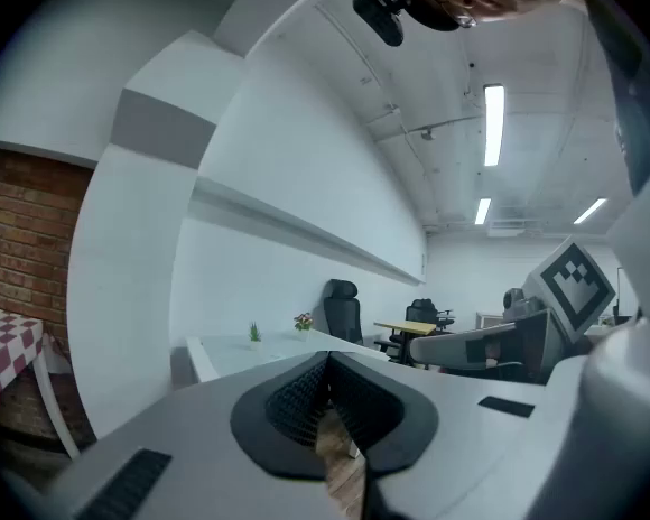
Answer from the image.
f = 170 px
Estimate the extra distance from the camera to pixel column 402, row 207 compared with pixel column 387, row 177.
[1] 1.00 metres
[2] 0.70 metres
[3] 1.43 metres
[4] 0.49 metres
4
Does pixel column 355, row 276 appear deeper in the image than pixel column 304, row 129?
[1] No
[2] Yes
2
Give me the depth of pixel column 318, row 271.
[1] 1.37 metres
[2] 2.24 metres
1
